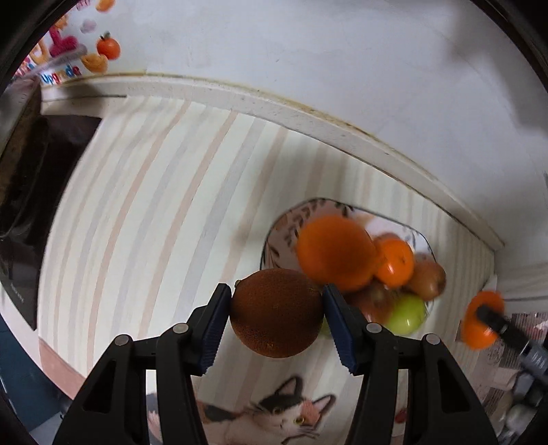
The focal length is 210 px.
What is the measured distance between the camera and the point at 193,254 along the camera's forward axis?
0.743 ft

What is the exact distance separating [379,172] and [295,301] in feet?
0.937

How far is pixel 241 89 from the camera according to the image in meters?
0.235

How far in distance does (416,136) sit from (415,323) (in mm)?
241

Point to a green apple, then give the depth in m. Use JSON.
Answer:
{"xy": [408, 314], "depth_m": 0.193}

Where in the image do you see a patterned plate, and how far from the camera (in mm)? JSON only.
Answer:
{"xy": [291, 222], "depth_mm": 233}

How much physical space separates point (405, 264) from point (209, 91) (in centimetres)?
34.4

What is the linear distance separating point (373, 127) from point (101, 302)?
43.0 centimetres

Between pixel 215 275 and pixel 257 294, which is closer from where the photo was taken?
pixel 257 294

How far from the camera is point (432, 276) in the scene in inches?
8.09

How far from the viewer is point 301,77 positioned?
0.658ft

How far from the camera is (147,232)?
0.721 ft

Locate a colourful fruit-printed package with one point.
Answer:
[78,51]

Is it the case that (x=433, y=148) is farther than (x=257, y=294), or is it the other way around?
(x=433, y=148)

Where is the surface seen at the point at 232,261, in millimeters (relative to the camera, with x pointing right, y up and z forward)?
(-48, -33, 233)

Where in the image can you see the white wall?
(308, 51)

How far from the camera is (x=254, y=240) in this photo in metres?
0.243

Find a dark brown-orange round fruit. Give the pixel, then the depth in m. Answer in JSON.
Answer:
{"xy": [277, 313], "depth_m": 0.093}

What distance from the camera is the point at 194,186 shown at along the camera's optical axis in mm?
241

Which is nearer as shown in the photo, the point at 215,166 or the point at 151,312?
the point at 151,312

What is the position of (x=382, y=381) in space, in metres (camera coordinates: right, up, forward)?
(0.031, -0.044, 0.044)

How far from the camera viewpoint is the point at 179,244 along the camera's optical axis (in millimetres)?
225

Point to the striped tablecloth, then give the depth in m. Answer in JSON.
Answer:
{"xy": [136, 222], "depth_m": 0.219}
